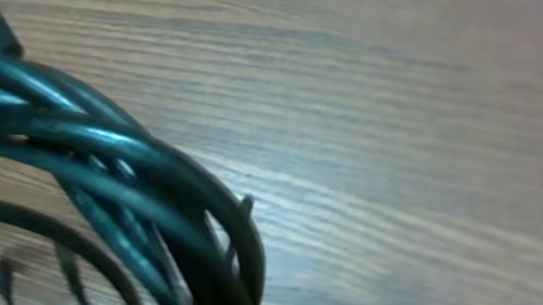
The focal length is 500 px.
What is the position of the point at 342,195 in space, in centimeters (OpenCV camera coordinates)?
(4.8, 3.0, 36.2)

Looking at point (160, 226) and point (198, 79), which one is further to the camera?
point (198, 79)

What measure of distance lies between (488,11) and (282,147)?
20.0 cm

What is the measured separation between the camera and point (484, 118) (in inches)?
15.52

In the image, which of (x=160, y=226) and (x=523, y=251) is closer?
(x=160, y=226)

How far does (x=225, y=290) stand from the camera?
107 mm

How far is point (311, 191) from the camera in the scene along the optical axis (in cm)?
36.0

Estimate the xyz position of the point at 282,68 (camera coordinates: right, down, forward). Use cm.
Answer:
(0.6, -6.3, 38.6)

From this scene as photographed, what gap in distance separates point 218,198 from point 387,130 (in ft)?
0.954

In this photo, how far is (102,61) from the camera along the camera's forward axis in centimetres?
36.9

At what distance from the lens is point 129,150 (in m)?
0.096

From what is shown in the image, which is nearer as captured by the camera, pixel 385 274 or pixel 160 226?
pixel 160 226

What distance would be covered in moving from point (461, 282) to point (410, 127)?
0.367ft

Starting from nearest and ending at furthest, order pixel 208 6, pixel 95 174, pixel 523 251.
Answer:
pixel 95 174, pixel 523 251, pixel 208 6

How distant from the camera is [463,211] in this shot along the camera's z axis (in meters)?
0.370

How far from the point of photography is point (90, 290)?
12.59 inches

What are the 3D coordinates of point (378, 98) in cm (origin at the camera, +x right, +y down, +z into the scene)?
(7.7, -4.0, 38.9)

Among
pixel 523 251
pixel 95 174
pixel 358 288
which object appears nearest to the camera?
pixel 95 174

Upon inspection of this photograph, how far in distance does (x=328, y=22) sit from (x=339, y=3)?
0.063 feet

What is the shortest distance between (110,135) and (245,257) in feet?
0.138

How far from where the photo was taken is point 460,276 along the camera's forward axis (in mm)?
357

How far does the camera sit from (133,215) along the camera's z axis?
0.334ft

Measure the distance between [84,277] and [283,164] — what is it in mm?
159
